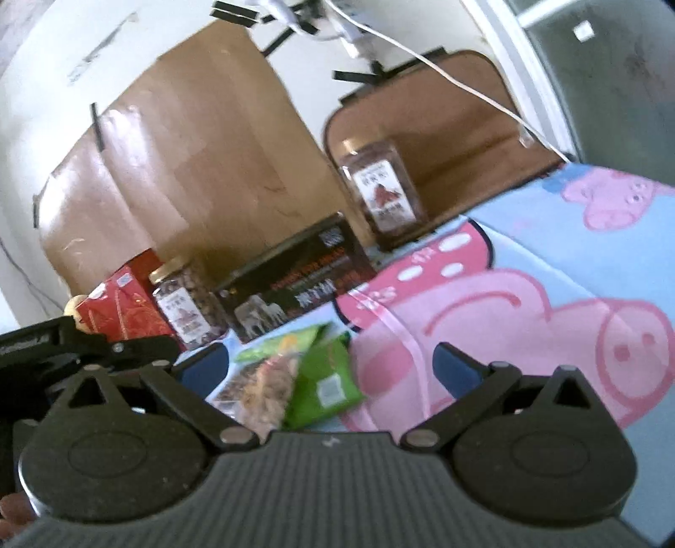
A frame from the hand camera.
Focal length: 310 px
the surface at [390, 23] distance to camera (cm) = 41.9
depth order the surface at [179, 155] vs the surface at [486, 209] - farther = surface at [179, 155]
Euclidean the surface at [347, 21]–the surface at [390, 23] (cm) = 11.2
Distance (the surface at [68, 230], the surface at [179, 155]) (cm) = 37.0
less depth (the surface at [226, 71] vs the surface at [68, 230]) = surface at [226, 71]
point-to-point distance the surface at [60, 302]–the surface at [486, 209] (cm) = 100.8
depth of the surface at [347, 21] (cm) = 36.7
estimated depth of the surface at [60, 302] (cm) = 63.6
